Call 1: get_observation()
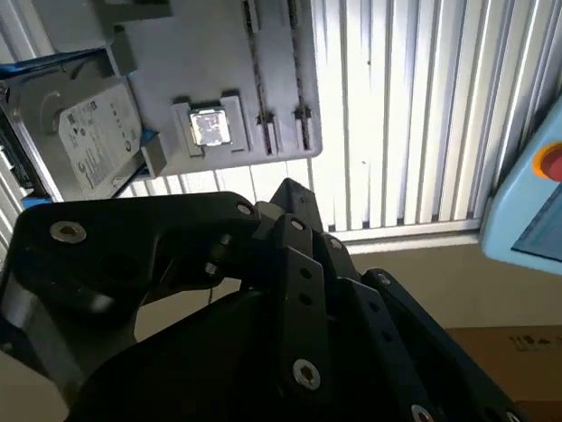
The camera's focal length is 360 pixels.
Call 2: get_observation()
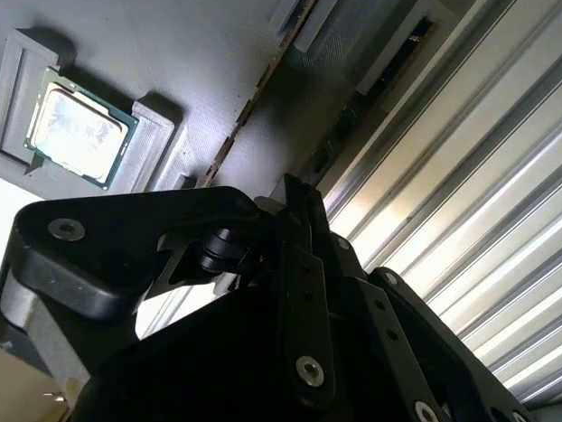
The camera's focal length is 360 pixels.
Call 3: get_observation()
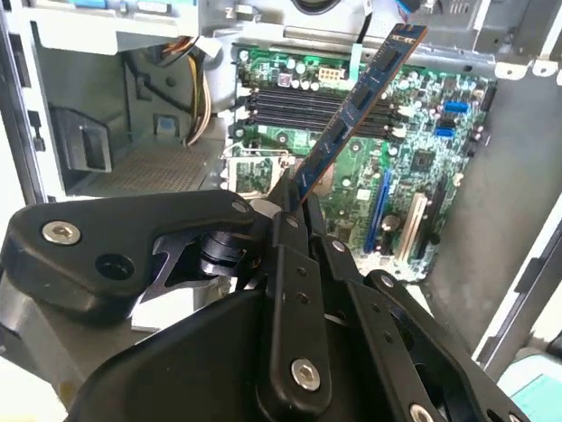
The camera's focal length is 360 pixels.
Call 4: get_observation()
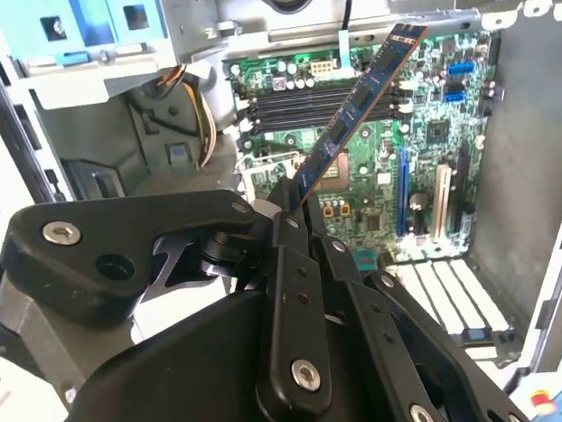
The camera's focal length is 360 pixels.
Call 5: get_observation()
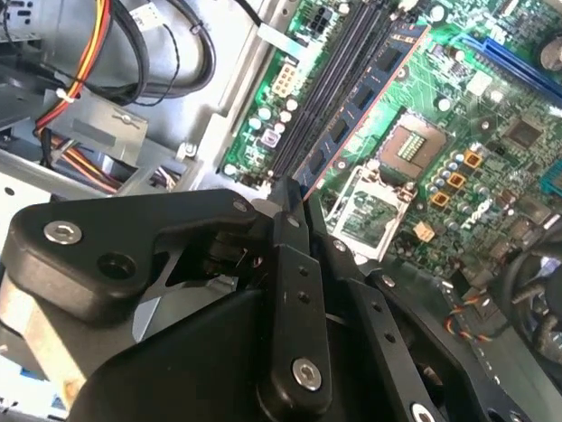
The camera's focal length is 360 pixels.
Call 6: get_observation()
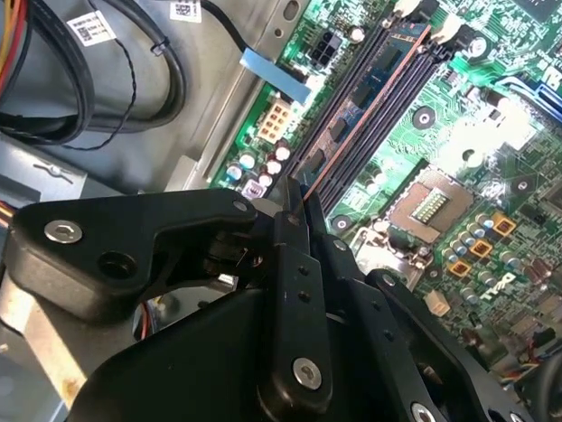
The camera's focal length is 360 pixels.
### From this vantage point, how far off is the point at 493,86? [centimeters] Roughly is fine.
18 centimetres

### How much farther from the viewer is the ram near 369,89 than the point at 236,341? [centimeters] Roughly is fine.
9 centimetres

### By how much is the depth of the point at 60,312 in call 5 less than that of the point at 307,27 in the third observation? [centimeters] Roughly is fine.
26 centimetres

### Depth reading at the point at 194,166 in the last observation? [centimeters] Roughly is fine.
21 centimetres

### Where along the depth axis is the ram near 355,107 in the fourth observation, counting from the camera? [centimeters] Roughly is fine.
14 centimetres

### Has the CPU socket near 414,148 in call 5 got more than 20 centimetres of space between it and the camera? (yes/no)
yes

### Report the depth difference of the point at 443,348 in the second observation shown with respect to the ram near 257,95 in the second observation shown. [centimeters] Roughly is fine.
-5 centimetres

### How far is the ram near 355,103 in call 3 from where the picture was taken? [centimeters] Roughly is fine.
15 centimetres

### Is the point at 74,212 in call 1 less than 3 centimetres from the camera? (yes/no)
no

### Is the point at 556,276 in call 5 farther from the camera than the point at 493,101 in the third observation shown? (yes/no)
no

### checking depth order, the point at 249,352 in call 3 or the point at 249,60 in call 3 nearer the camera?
the point at 249,352 in call 3

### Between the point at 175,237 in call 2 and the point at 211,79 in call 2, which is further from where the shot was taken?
the point at 211,79 in call 2

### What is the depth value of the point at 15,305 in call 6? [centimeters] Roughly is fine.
7 centimetres

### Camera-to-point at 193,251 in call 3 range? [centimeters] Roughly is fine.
10 centimetres

